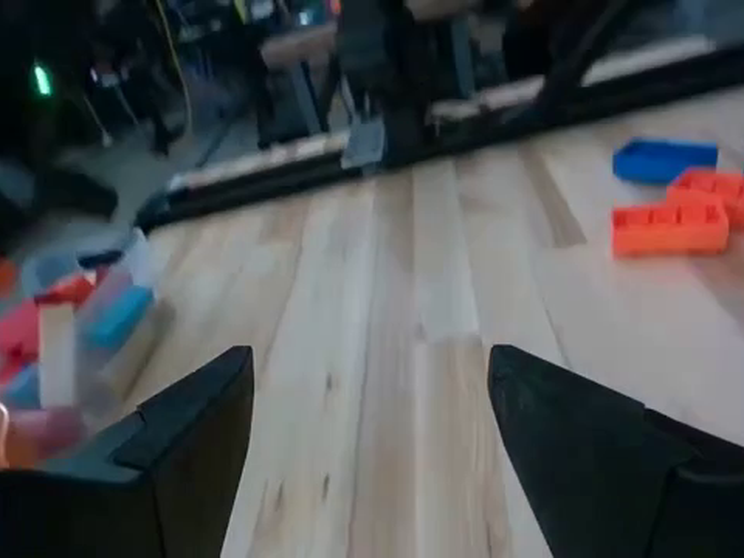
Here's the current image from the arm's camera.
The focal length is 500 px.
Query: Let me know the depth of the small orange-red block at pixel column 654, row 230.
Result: About 0.327 metres
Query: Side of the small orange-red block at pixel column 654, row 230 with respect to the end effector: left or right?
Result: Right
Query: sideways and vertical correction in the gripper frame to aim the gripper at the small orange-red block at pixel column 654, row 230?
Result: Right by 0.207 metres, then down by 0.023 metres
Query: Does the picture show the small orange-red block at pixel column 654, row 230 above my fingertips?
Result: Yes
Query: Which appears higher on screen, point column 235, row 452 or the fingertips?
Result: The fingertips
